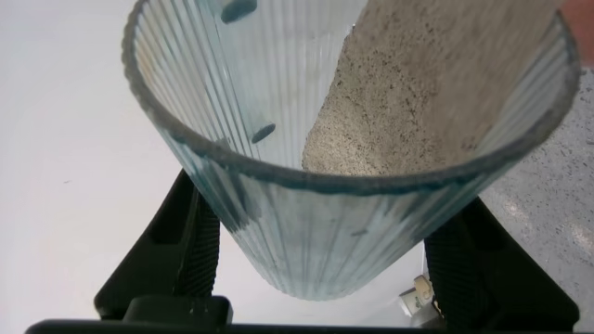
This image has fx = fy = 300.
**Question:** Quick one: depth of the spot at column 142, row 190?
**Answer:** That's 435mm.

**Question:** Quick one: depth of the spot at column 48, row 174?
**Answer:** That's 380mm.

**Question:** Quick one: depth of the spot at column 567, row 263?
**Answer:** That's 274mm.

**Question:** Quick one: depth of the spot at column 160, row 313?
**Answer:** That's 59mm.

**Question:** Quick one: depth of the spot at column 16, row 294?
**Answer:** That's 474mm.

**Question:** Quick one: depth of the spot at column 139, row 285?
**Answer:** That's 68mm.

